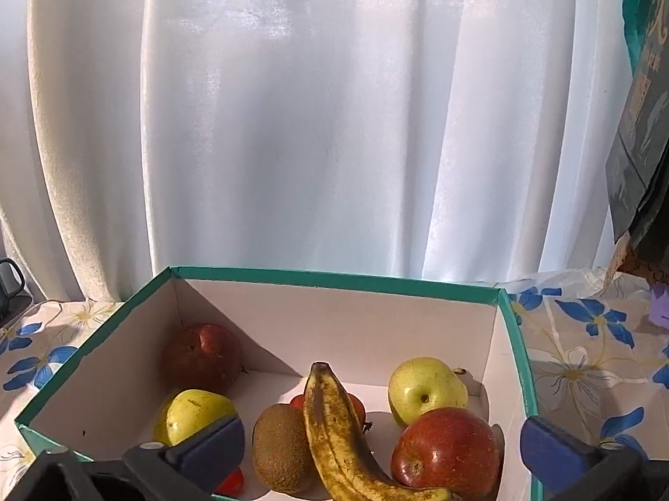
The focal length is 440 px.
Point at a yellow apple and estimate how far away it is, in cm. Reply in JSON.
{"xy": [422, 384], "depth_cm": 30.8}
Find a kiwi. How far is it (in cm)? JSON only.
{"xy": [283, 463], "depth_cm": 26.8}
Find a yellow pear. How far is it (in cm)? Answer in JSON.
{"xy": [193, 411], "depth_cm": 27.3}
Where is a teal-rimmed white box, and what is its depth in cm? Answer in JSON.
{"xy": [293, 319], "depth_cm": 36.0}
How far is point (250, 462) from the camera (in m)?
0.304
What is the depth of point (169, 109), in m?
0.382
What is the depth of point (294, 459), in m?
0.271
